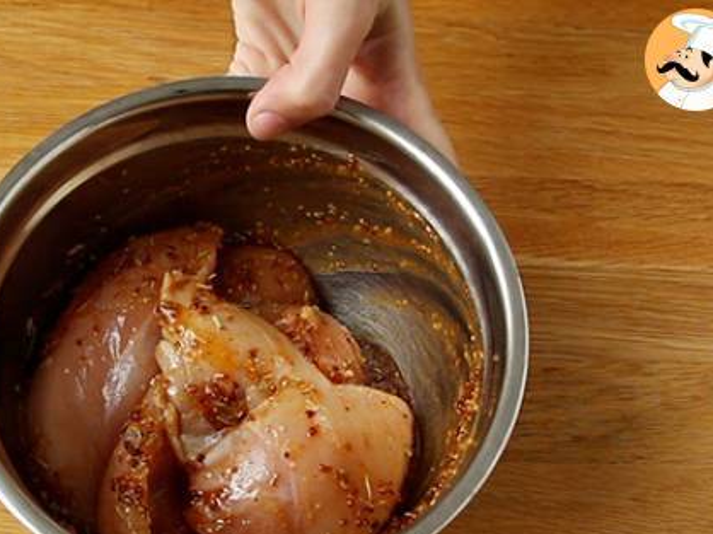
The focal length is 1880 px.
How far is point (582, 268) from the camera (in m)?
0.806
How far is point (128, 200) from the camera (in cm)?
76.4
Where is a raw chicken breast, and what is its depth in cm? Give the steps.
Location: (106, 362)
Opposite edges: (48, 488), (164, 232)
Span in the image = √((164 − 48)² + (488 − 232)²) = 281 px
Actual span ≈ 11.1 cm
Depth = focal length × actual span ÷ span in the image = 1880 × 11.1 ÷ 281 = 74.3 cm
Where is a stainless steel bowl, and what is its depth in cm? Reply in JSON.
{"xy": [290, 195], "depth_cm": 77.3}
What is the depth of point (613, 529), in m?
0.764
